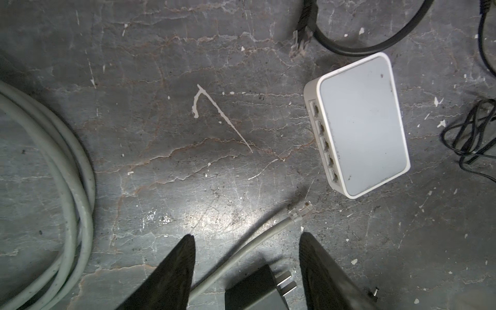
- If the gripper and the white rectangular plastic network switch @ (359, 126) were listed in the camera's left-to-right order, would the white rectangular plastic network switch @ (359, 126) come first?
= no
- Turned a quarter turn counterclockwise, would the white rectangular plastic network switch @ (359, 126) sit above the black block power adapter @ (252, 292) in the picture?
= yes
